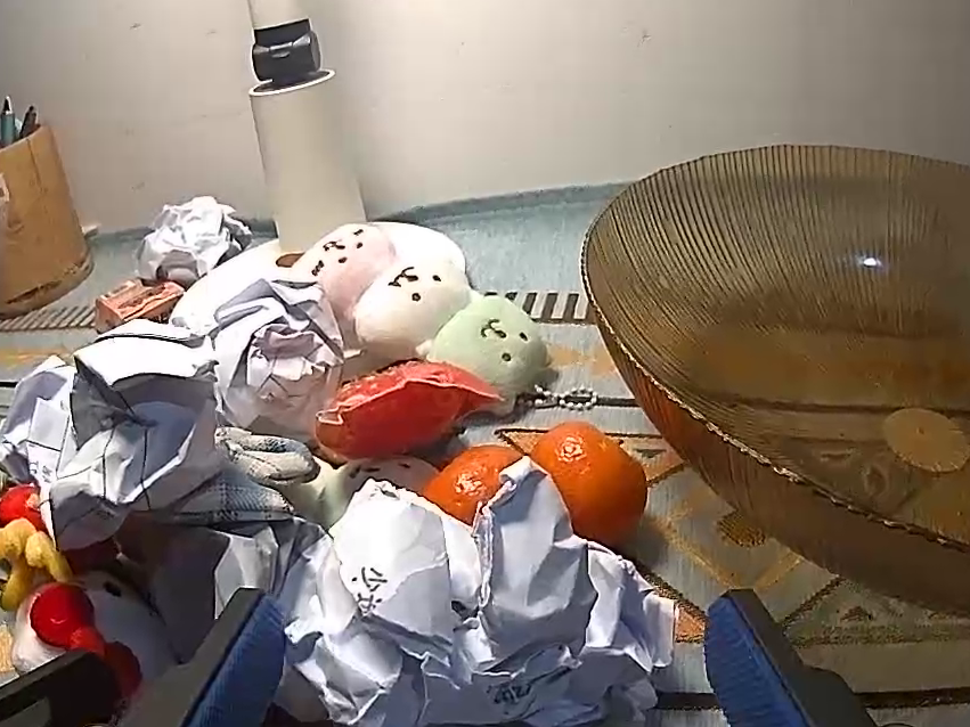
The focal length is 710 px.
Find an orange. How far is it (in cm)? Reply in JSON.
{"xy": [591, 470], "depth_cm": 19.6}
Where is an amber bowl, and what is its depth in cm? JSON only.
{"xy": [926, 372], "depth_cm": 26.7}
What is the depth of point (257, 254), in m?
0.390
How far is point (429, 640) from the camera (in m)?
0.115
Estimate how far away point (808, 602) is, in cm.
19.1
